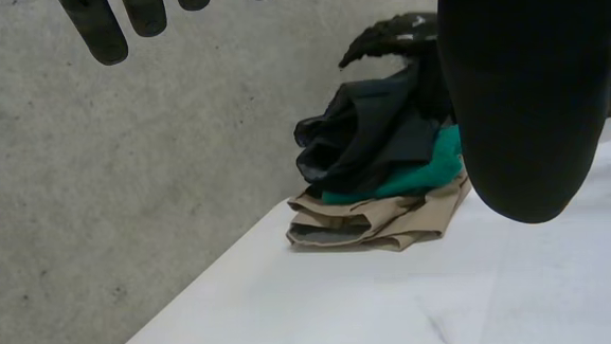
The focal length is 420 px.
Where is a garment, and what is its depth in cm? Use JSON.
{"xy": [395, 222], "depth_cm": 53.7}
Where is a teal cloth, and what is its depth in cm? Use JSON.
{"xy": [412, 180], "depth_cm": 55.7}
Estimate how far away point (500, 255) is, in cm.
41.2
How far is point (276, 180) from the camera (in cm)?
100.1
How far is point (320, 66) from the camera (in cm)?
124.1
